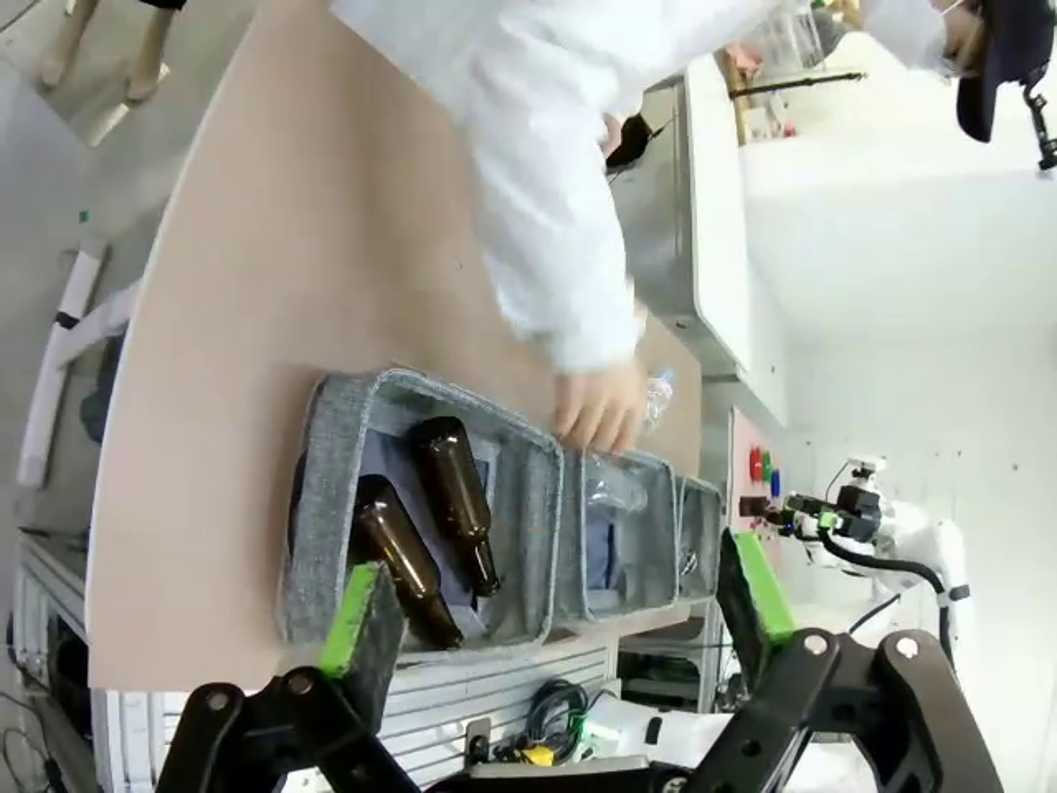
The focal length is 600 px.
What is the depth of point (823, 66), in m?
2.630
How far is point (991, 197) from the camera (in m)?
1.712
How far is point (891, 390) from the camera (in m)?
3.200
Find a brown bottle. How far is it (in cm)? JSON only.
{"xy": [441, 453], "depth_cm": 52.9}
